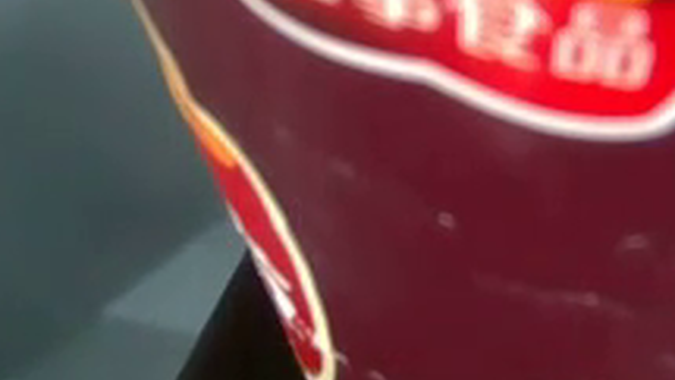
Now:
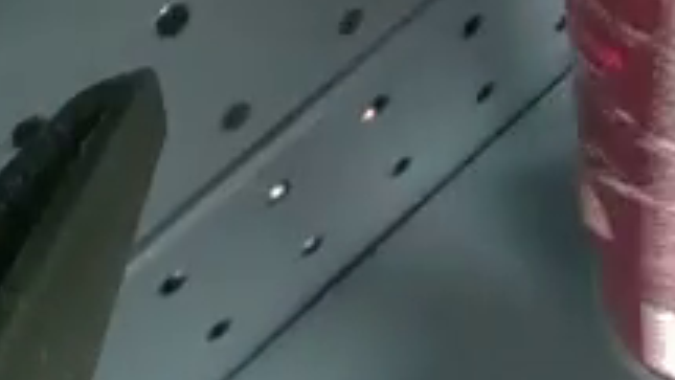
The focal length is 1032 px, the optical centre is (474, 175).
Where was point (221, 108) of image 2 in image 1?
out of view
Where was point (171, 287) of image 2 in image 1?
out of view
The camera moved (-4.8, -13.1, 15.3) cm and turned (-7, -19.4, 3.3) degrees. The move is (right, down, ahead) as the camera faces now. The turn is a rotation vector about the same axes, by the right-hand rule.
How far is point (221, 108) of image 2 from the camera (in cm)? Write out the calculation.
Same point in image 1: out of view, so can't triangulate
Depth by eye ≈ 16.3 cm
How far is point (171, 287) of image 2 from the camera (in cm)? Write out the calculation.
Same point in image 1: out of view, so can't triangulate
Depth by eye ≈ 18.2 cm
